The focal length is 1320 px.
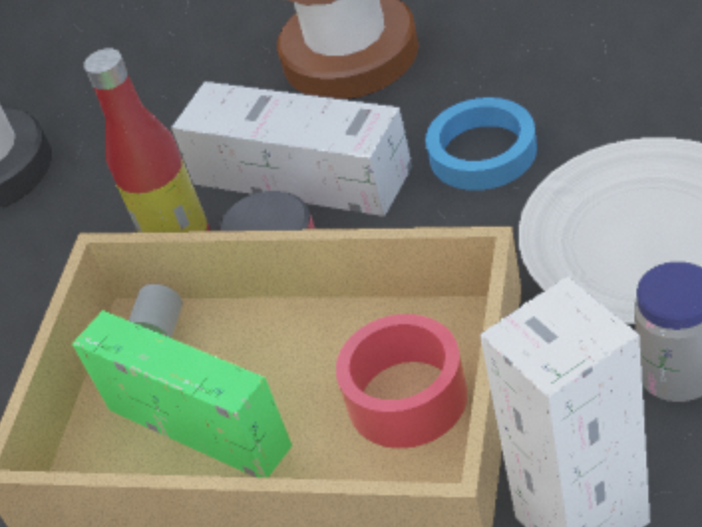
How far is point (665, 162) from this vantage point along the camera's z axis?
116.9 centimetres

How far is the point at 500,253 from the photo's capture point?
3.436 ft

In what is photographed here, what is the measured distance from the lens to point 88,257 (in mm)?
1157

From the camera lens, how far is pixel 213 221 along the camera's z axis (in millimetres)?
1255

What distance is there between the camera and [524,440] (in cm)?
85.2

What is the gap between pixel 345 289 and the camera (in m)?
1.141

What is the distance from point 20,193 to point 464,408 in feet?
1.772

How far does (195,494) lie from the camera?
0.952 metres

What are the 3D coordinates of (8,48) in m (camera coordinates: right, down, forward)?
(-0.387, -0.242, 1.527)

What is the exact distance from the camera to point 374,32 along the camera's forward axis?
133.5 centimetres

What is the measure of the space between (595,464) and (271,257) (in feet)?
1.262

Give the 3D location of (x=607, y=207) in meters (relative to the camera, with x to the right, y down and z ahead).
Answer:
(0.225, -0.049, 1.158)
